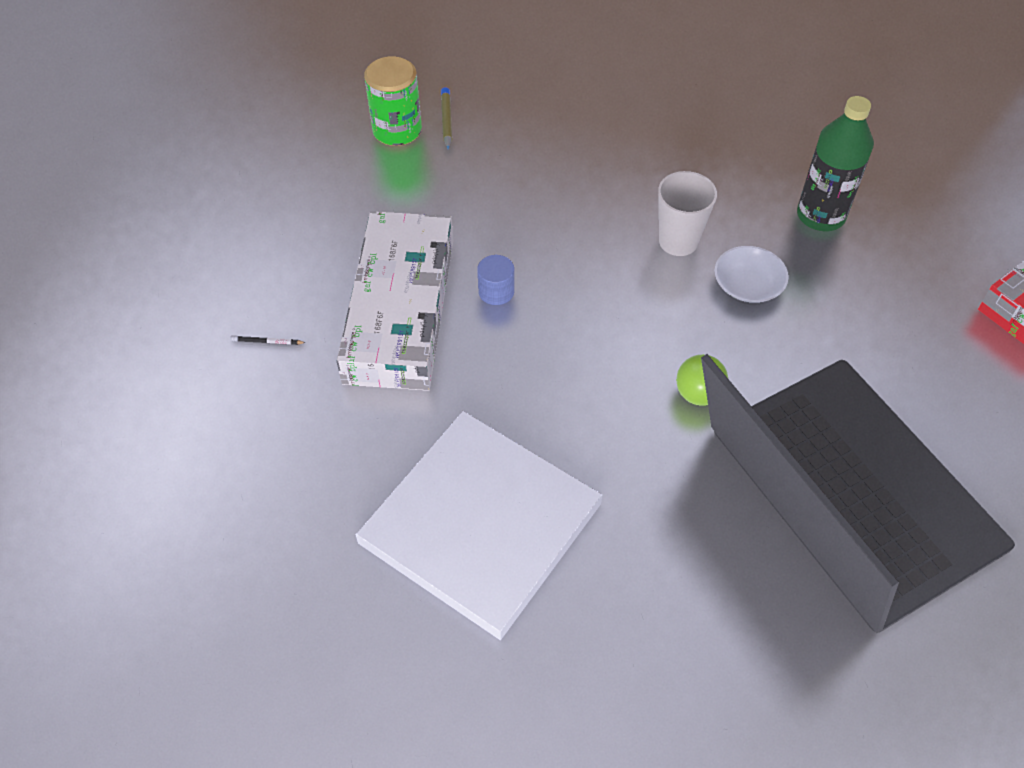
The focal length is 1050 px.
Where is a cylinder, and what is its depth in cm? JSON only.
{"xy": [495, 279], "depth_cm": 135.8}
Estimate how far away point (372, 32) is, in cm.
171.5
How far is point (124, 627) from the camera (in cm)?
114.6
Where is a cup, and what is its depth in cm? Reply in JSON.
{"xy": [686, 197], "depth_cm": 142.7}
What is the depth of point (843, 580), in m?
1.124
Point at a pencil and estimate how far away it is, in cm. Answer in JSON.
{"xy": [265, 340], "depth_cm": 135.6}
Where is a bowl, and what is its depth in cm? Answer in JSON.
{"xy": [751, 274], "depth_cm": 141.7}
